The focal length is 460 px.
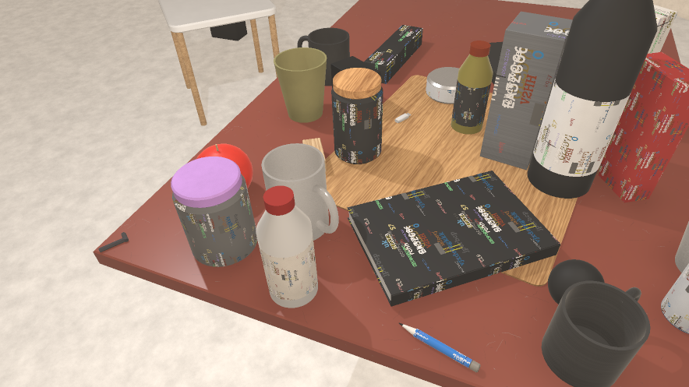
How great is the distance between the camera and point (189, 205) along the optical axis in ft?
1.68

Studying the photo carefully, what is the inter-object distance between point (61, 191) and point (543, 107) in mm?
1788

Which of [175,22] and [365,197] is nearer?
[365,197]

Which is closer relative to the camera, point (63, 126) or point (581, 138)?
point (581, 138)

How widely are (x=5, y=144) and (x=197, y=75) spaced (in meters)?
0.93

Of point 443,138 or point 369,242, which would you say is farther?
point 443,138

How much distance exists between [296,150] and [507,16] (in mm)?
824

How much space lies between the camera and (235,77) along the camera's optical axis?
8.026 ft

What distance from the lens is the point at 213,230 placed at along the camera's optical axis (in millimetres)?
533

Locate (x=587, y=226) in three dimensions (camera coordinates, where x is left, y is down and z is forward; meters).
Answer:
(-0.322, 0.044, 0.614)

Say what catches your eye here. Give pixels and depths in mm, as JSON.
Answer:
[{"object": "box", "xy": [523, 86], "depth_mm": 628}, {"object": "pen", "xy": [443, 348], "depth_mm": 481}, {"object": "cup", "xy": [302, 82], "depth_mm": 760}]

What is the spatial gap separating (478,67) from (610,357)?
0.45m

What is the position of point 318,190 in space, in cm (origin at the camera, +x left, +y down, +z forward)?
(3.1, -0.4, 54.8)

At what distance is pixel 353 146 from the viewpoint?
0.69 m

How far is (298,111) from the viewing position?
806 millimetres

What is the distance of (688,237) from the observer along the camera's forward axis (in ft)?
1.74

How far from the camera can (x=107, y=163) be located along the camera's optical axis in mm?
1918

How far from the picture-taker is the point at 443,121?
810mm
